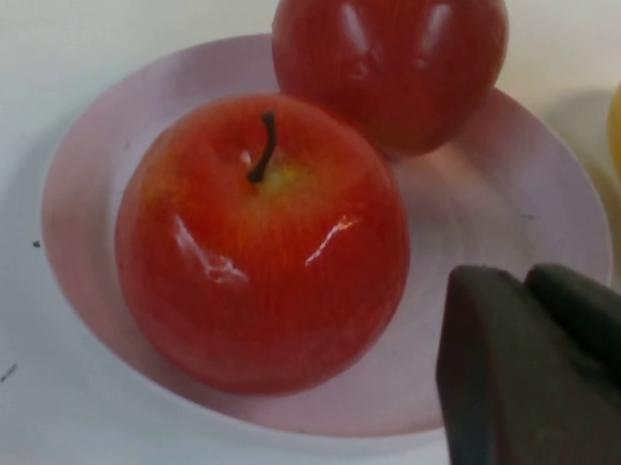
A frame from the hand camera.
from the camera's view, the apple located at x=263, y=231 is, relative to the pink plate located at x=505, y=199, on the left.
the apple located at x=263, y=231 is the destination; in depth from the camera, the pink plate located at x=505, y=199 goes closer
